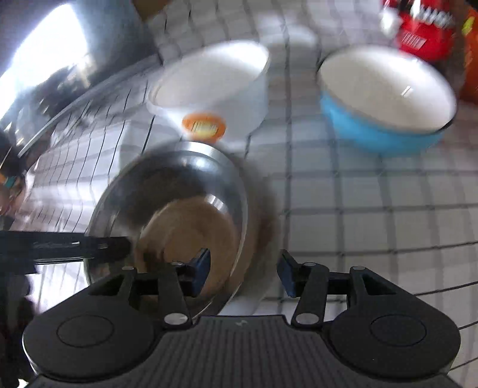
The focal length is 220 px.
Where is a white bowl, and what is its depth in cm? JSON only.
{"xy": [215, 89], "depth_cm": 28.0}
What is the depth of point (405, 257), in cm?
14.7
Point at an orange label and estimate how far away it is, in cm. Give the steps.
Pixel: (205, 127)
Edge pixels: (181, 124), (226, 130)
Size in pixels = √((226 − 181)² + (130 − 124)²) = 45 px
Physical size ≈ 4.8 cm
Depth = focal length × physical size ÷ size in pixels = 220 × 4.8 ÷ 45 = 23.5 cm
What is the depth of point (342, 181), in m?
0.198
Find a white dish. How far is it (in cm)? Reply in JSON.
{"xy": [229, 104], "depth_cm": 20.2}
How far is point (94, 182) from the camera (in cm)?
28.3
